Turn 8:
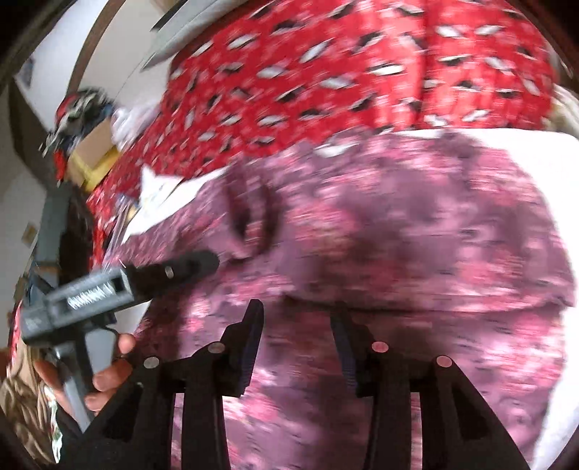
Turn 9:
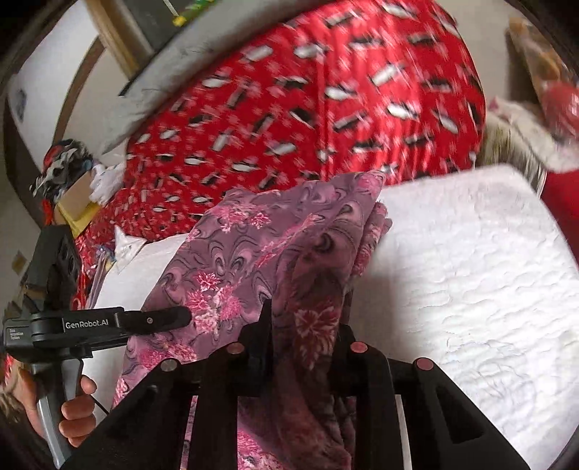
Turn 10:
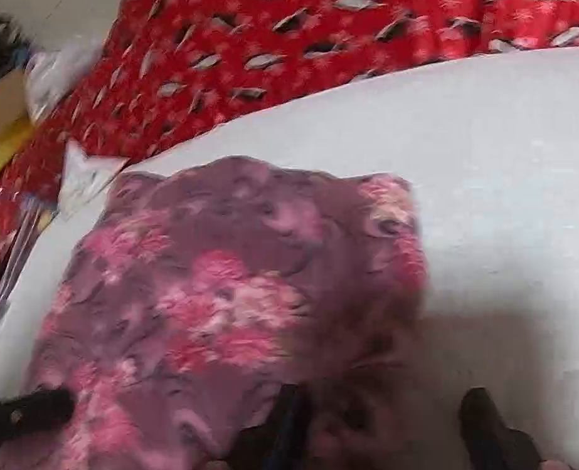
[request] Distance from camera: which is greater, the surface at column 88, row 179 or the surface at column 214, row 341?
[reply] Comparing how far the surface at column 88, row 179 and the surface at column 214, row 341 are from the camera, the farther is the surface at column 88, row 179.
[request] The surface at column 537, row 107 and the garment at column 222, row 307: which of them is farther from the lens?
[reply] Between the surface at column 537, row 107 and the garment at column 222, row 307, the greater distance from the camera belongs to the surface at column 537, row 107.
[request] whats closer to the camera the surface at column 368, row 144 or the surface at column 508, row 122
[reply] Looking at the surface at column 368, row 144 and the surface at column 508, row 122, what sits nearer the lens is the surface at column 508, row 122.
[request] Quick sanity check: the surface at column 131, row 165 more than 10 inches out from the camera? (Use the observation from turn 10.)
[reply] Yep.
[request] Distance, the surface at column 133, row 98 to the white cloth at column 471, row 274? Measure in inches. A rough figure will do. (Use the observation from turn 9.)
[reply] As the crow flies, the surface at column 133, row 98 to the white cloth at column 471, row 274 is 22 inches.
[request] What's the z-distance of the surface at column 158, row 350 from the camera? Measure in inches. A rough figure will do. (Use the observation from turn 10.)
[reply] The distance between the lens and the surface at column 158, row 350 is 5 inches.
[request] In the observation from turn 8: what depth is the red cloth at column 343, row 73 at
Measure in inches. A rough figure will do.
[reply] Looking through the camera, the red cloth at column 343, row 73 is about 10 inches away.
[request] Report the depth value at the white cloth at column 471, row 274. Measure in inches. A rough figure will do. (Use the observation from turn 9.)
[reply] The white cloth at column 471, row 274 has a depth from the camera of 6 inches.
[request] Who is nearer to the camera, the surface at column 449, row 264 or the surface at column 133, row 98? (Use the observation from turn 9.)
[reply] Checking the surface at column 449, row 264 against the surface at column 133, row 98, the one with less depth is the surface at column 449, row 264.
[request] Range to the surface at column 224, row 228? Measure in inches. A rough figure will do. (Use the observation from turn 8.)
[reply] The camera is separated from the surface at column 224, row 228 by 10 inches.
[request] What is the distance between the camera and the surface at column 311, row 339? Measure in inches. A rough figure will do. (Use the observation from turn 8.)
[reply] The camera is separated from the surface at column 311, row 339 by 6 inches.
